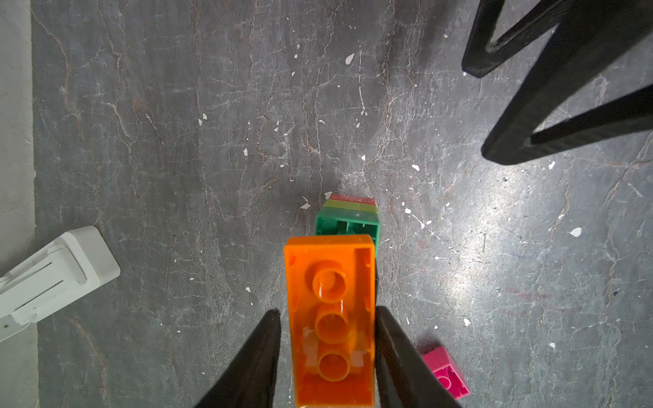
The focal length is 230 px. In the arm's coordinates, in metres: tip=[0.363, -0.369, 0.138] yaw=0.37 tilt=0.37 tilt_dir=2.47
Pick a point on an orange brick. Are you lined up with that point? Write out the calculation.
Orange brick: pixel (332, 318)
Going straight down, the gripper lands at: (326, 324)
Error right in the picture ≈ 0.004 m
Error up in the picture ≈ 0.008 m
Picture right, in the arm's axes = (cos(yaw), sin(yaw)) = (cos(0.37), sin(0.37)) = (0.932, 0.362)
Picture up, in the arm's axes = (-sin(yaw), cos(yaw)) = (-0.362, 0.932)
Move = error right × picture right + error up × picture up = 0.004 × (0.932, 0.362) + 0.008 × (-0.362, 0.932) = (0.001, 0.009) m
Target = tip + move = (0.363, -0.369) + (0.001, 0.009) = (0.364, -0.360) m
Length of the move = √(0.001² + 0.009²) = 0.009 m
Lined up (within 0.02 m)? 0.009 < 0.02, so yes
